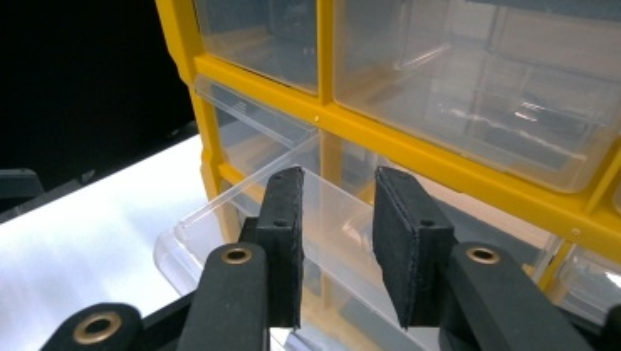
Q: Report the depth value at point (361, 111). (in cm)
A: Estimated at 18.1 centimetres.
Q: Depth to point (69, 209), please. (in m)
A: It's about 0.454 metres away.
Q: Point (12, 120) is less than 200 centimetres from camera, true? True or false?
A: true
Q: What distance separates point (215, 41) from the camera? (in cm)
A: Looks like 24.5 centimetres.
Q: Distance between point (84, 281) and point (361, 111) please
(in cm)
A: Just about 34.5 centimetres.
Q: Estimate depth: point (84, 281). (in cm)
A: Somewhere near 36.7 centimetres.
